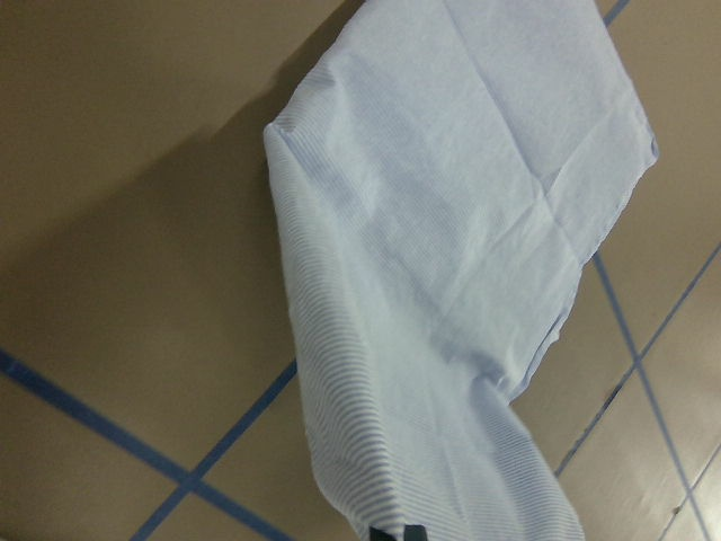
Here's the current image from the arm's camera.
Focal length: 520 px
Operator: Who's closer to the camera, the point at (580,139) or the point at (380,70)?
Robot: The point at (380,70) is nearer.
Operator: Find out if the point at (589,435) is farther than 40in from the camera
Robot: no
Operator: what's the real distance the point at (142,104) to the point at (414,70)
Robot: They're about 7.1in apart.
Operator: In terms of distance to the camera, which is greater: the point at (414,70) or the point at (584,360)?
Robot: The point at (584,360) is the more distant one.
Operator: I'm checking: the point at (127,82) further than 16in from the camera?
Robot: no
